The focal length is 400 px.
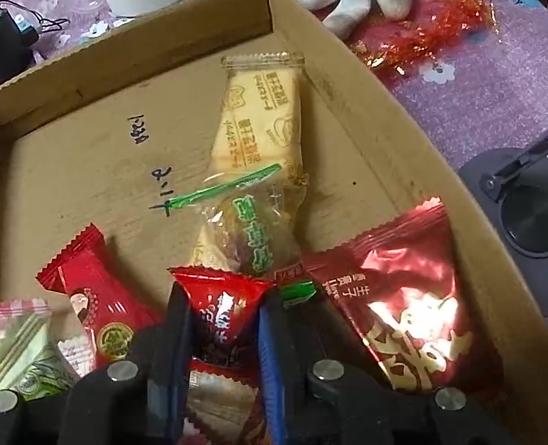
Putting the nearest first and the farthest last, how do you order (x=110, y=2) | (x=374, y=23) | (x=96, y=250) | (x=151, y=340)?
(x=151, y=340) < (x=96, y=250) < (x=374, y=23) < (x=110, y=2)

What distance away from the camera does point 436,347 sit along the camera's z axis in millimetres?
109

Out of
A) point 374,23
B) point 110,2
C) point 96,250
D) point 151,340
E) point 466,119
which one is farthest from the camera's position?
point 110,2

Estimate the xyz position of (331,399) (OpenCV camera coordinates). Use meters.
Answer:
(0.012, 0.035, 0.073)

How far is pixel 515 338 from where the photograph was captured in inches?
4.22

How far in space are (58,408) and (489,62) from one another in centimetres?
24.3

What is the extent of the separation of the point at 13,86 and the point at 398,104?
0.212 meters

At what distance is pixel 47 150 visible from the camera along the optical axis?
0.208m

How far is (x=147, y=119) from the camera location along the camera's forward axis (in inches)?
8.07

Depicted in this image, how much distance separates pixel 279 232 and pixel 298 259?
0.012m

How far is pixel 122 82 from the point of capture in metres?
0.220

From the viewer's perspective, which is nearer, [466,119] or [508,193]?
[508,193]

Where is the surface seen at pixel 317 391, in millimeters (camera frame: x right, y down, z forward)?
(9, 34, 76)

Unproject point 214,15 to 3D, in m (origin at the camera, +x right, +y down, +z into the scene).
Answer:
(-0.032, -0.121, 0.210)

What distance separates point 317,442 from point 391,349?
0.053 meters

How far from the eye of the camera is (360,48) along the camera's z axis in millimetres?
207

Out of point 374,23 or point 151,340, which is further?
point 374,23

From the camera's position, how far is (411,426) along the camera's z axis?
68 mm

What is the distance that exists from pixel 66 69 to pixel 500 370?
0.257 metres

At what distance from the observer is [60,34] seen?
0.294 metres

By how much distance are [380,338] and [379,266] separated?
2.3cm

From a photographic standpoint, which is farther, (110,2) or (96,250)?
(110,2)

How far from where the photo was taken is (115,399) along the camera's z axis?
0.221 ft
